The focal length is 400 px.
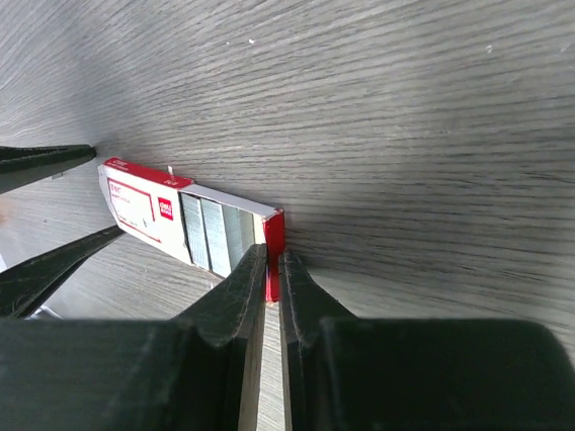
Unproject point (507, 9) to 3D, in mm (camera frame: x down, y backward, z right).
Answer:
(-41, -78, 44)

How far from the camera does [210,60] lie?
138 millimetres

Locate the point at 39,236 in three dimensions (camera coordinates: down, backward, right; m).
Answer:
(0.021, -0.400, -0.255)

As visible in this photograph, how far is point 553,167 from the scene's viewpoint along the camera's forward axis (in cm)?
8.4

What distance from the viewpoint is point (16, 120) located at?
0.307 metres

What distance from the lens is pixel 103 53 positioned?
0.601ft

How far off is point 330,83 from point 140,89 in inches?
4.04

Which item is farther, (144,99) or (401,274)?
(144,99)

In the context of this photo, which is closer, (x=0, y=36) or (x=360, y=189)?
(x=360, y=189)

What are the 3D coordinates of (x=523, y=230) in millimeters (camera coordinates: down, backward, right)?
(3, -93, 55)

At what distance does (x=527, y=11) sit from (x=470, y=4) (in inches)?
0.44

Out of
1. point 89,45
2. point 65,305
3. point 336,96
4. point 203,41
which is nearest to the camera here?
point 336,96

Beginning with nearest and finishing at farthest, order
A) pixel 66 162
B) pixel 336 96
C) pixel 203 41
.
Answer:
pixel 336 96, pixel 203 41, pixel 66 162

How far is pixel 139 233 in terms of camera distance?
0.203m

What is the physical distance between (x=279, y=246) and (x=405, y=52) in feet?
0.261

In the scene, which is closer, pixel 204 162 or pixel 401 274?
pixel 401 274

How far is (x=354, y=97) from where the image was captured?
0.108 metres

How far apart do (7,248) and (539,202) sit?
64.8cm

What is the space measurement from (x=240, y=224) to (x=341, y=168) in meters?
0.048

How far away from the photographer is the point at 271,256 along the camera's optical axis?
14.6 cm

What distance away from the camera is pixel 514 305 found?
0.332 feet

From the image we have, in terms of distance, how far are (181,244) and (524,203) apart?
0.136 metres

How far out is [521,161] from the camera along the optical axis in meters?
0.087
